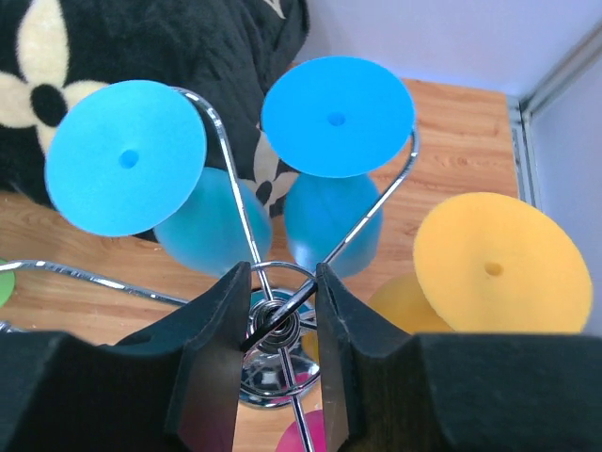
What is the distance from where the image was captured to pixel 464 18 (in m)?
0.532

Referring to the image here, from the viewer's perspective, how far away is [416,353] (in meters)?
0.033

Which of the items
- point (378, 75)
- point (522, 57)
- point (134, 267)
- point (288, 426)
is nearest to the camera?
point (378, 75)

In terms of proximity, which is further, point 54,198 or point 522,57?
point 522,57

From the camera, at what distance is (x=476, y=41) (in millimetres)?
566

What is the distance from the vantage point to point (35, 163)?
354mm

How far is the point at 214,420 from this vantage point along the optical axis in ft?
0.250

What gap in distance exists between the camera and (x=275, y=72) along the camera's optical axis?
1.510 feet

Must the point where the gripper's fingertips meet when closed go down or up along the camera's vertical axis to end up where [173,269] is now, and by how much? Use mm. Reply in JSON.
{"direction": "down", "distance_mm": 42}

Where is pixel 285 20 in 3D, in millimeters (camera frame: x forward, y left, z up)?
(469, 17, 262)

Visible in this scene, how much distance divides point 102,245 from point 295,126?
0.410 metres

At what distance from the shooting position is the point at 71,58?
31.4 cm

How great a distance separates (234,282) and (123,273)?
1.368 feet

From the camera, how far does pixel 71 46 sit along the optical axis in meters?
0.312

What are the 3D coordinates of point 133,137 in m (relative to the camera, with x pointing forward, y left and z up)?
(0.172, 0.078, 0.040)

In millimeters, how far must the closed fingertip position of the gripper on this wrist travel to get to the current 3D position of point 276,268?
349

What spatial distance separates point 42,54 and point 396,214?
450 millimetres

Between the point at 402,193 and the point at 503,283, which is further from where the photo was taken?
the point at 402,193

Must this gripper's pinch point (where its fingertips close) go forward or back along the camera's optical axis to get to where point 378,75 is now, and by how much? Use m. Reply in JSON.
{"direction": "forward", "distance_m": 0.036}

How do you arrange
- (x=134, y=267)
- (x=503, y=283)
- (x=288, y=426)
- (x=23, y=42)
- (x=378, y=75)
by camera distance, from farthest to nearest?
1. (x=134, y=267)
2. (x=288, y=426)
3. (x=23, y=42)
4. (x=378, y=75)
5. (x=503, y=283)

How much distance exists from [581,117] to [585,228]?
17.3cm

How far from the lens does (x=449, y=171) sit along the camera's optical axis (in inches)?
22.64

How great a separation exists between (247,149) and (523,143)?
0.520m

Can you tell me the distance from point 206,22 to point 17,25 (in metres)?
0.157

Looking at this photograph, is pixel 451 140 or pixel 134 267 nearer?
pixel 134 267

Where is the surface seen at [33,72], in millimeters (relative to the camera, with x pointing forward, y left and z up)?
(312, 228, 130)

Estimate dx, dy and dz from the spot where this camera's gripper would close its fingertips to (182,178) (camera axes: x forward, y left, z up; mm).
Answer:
(14, 45, 40)
